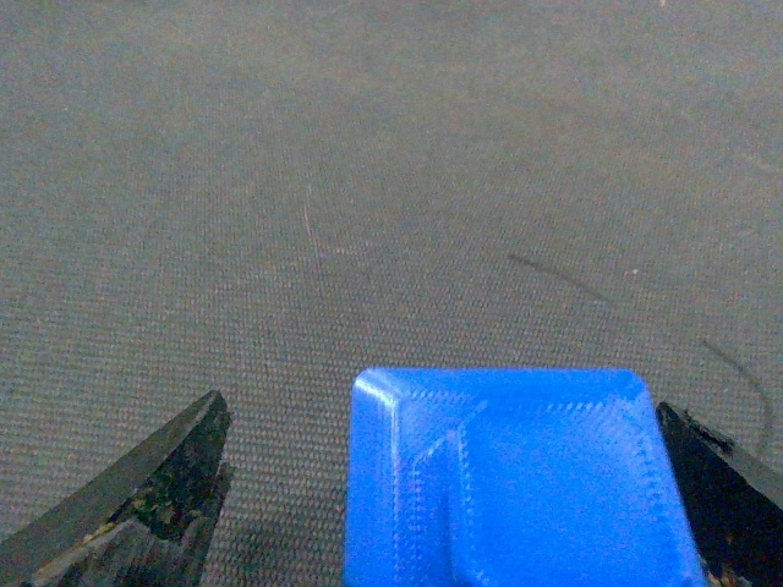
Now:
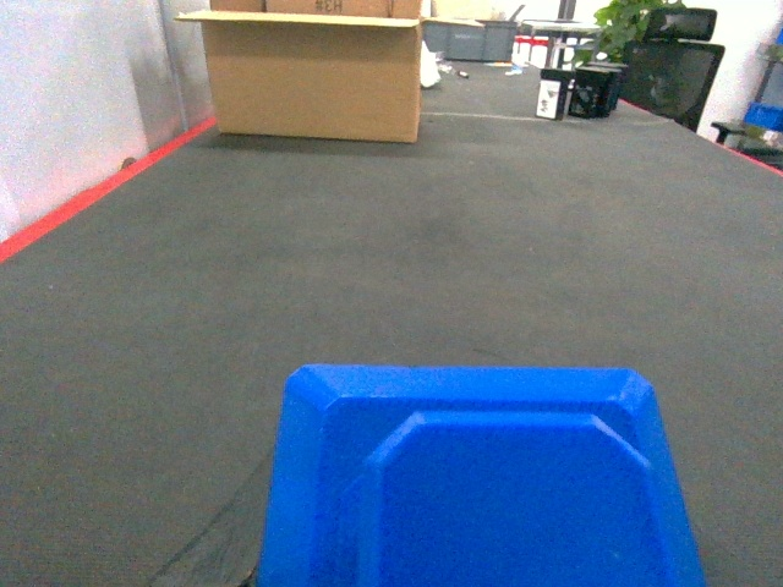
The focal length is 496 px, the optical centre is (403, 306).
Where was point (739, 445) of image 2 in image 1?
out of view
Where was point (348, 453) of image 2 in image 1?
moved
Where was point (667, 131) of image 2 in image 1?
out of view
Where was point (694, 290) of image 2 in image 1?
out of view
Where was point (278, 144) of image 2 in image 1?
out of view
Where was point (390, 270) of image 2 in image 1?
[327, 46]
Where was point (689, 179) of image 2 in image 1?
out of view
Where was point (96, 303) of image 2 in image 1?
out of view
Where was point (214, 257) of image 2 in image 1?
out of view
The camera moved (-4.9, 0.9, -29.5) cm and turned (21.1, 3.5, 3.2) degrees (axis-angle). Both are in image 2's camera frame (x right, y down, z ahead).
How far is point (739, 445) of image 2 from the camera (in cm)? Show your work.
Same point in image 1: out of view, so can't triangulate
Depth ≈ 37.5 cm
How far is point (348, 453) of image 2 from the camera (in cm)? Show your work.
Same point in image 1: it moved, so can't triangulate
Depth ≈ 7.4 cm
